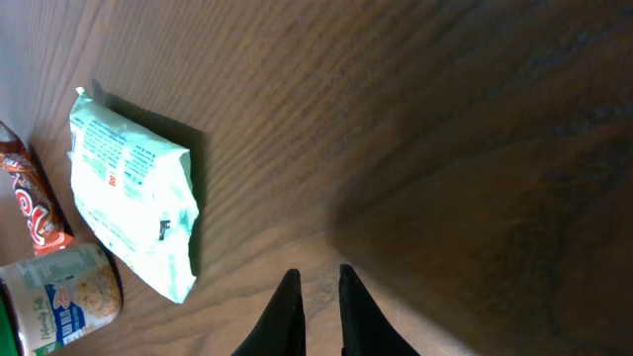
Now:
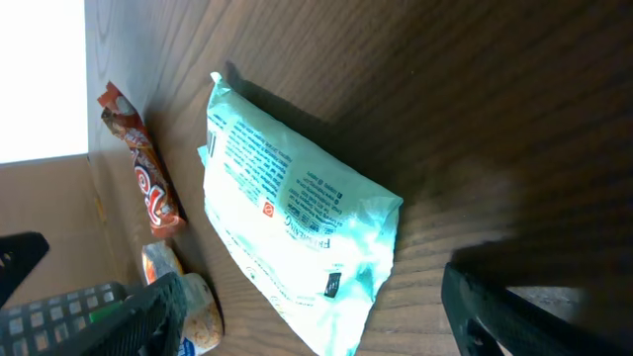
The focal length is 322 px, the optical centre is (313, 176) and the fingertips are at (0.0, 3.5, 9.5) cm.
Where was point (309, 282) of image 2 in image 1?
[147, 231]
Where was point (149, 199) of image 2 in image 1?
[32, 220]
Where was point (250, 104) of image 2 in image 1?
[107, 109]
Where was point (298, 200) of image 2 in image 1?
[130, 166]
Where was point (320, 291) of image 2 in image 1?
[156, 237]
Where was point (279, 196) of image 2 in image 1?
[118, 167]
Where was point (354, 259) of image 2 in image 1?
[173, 205]
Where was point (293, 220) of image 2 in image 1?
[128, 182]
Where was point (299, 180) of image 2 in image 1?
[130, 152]
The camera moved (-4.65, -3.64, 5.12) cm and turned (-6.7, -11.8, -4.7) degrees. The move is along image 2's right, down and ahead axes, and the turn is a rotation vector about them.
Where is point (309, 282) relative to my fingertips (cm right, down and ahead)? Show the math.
Same point in image 1: (147, 231)
Lens distortion: small
Corrected for the turn = (147, 231) rotated by (6.7, 11.8, 4.7) degrees = (223, 180)
Disparity in y = 180 - 282 = -102 px
Pixels from centre = 180 - 176 = 4 px
Depth = (focal length × move down - pixels from centre × move ahead) / disparity = (322 × (-3.64) - 4 × 5.12) / (-102) = (-1172.08 - 20.48) / (-102) = -1192.56 / (-102) = 11.7 cm
Right of the camera = (x - centre x) × depth / focal length = (309 - 313) × 11.7 / 322 = -0.1 cm
Down from the camera = (y - centre y) × depth / focal length = (282 - 176) × 11.7 / 322 = 3.9 cm
Offset = (right, down, depth) - fingertips = (-0.1, 3.9, 11.7) - (0.0, 3.5, 9.5) = (-0.1, 0.4, 2.2) cm
Between the fingers? no
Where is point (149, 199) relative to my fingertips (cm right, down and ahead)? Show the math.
Same point in image 1: (32, 220)
Lens distortion: small
Corrected for the turn = (32, 220) rotated by (6.7, 11.8, 4.7) degrees = (132, 161)
Disparity in y = 161 - 199 = -38 px
Pixels from centre = 161 - 176 = -15 px
Depth = (focal length × move down - pixels from centre × move ahead) / disparity = (322 × (-3.64) - (-15) × 5.12) / (-38) = (-1172.08 - (-76.8)) / (-38) = -1095.28 / (-38) = 28.8 cm
Right of the camera = (x - centre x) × depth / focal length = (149 - 313) × 28.8 / 322 = -14.7 cm
Down from the camera = (y - centre y) × depth / focal length = (199 - 176) × 28.8 / 322 = 2.1 cm
Offset = (right, down, depth) - fingertips = (-14.7, 2.1, 28.8) - (0.0, 3.5, 9.5) = (-14.7, -1.4, 19.3) cm
Between the fingers? no
